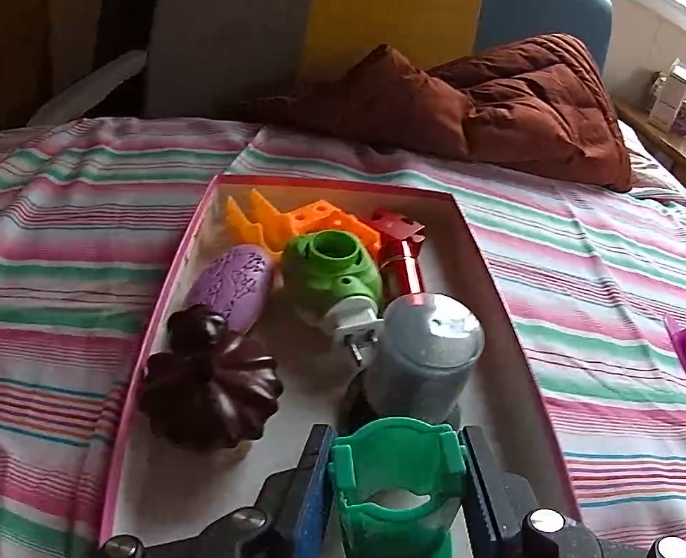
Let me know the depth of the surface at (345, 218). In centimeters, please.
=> I'd estimate 29.7 centimeters.
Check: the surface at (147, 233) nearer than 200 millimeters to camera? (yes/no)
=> No
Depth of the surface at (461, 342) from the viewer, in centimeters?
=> Roughly 16.4 centimeters from the viewpoint.
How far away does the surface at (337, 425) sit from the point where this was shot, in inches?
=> The camera is 8.0 inches from the surface at (337, 425).
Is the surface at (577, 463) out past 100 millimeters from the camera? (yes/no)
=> Yes
